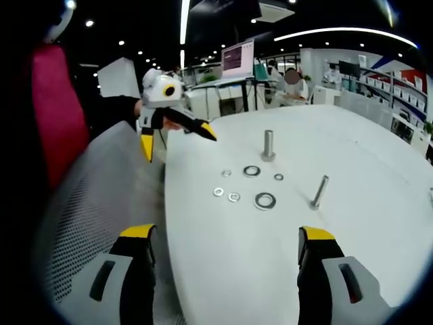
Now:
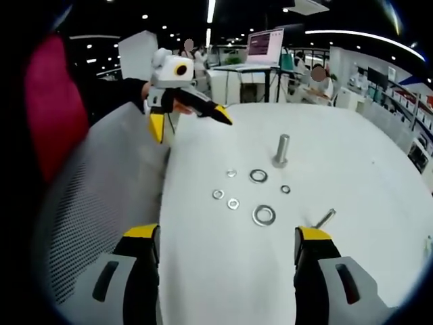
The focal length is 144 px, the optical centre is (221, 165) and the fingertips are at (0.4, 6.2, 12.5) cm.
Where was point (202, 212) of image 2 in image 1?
[206, 209]
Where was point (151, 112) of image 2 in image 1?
[142, 133]
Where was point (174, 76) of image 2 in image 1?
[163, 96]
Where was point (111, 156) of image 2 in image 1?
[112, 169]
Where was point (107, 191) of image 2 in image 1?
[109, 200]
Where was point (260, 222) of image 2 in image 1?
[262, 207]
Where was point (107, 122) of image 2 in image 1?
[105, 139]
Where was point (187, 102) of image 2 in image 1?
[175, 120]
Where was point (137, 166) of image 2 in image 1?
[133, 181]
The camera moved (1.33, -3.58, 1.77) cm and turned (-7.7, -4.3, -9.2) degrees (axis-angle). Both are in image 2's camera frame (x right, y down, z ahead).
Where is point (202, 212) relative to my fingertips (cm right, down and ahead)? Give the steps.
In image 1: (206, 209)
Lens distortion: small
Corrected for the turn = (206, 209) rotated by (7.7, 4.3, 9.2) degrees = (212, 186)
Disparity in y = 186 - 212 = -26 px
Pixels from centre = 186 - 165 = 21 px
Depth = (focal length * move down - pixels from centre * move ahead) / disparity = (144 * (-3.58) - 21 * 1.77) / (-26) = (-515.52 - 37.17) / (-26) = -552.69 / (-26) = 21.3 cm
Right of the camera ~ -2.9 cm
Down from the camera ~ 7.2 cm
From the fingertips = (right, down, depth) - fingertips = (-2.9, 7.2, 21.3) - (0.4, 6.2, 12.5) = (-3.3, 1.0, 8.8) cm
Between the fingers? no
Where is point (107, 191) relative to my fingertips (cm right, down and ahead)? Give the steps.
In image 1: (109, 200)
Lens distortion: too large to triangulate
Depth by eye ~ 15.9 cm
Right of the camera ~ -16.7 cm
Down from the camera ~ 3.7 cm
From the fingertips = (right, down, depth) - fingertips = (-16.7, 3.7, 15.9) - (0.4, 6.2, 12.5) = (-17.1, -2.5, 3.4) cm
Between the fingers? no
